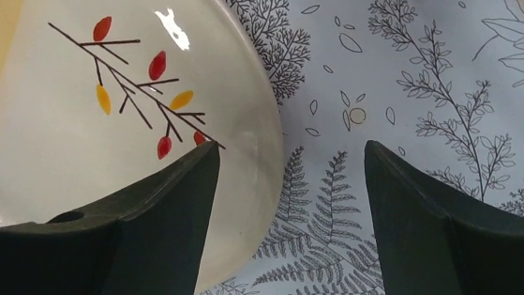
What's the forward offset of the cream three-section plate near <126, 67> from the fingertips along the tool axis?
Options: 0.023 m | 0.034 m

0.034 m

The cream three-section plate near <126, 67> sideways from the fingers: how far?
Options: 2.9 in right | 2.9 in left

2.9 in left

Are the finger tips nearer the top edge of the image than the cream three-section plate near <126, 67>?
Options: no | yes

no

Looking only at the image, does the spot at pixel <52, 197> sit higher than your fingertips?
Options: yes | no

no

